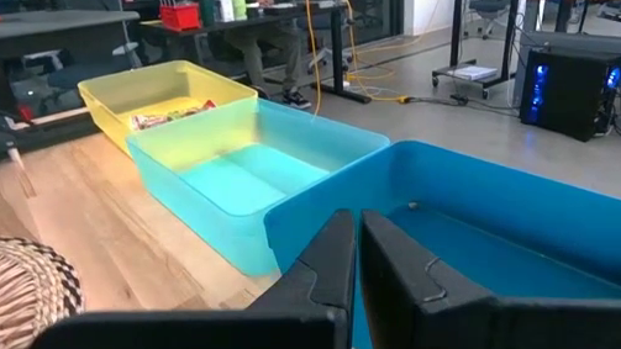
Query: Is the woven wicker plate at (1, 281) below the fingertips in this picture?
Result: Yes
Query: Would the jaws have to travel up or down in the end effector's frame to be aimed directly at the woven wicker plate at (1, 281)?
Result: Down
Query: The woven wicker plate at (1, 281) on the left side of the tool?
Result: Yes
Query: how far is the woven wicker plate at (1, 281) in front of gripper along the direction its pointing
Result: 17.9 cm
